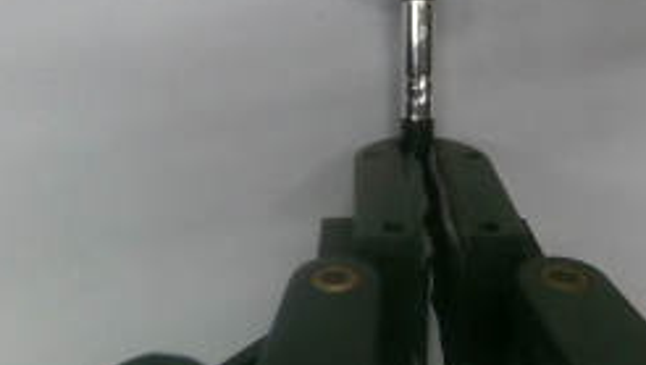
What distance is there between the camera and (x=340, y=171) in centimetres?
10.8

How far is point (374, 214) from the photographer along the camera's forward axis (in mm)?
76

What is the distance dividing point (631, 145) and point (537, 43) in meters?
0.028

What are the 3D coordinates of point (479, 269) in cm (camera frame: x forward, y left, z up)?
(7.2, -2.0, -1.1)

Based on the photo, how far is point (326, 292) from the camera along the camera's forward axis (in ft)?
0.220

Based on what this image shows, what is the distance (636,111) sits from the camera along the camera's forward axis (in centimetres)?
10.4

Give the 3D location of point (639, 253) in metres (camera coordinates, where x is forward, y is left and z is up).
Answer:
(0.110, -0.063, -0.014)

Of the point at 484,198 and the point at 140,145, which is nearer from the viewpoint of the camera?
the point at 484,198

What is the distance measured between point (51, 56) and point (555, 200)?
0.321 feet

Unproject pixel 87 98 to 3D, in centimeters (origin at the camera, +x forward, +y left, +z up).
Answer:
(10.7, 4.3, 1.6)

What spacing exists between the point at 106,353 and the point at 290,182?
51 millimetres

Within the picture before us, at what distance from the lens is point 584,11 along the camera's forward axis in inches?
3.92

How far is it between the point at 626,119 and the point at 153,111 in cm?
8.9

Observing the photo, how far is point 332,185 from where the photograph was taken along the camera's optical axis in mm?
109

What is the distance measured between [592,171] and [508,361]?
4.8 cm

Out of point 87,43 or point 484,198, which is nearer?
point 484,198

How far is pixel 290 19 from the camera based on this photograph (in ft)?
0.335

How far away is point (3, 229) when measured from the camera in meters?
0.113

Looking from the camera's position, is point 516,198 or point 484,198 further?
point 516,198

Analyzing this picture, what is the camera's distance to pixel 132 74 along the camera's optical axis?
105mm

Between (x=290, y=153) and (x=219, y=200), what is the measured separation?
1.6cm
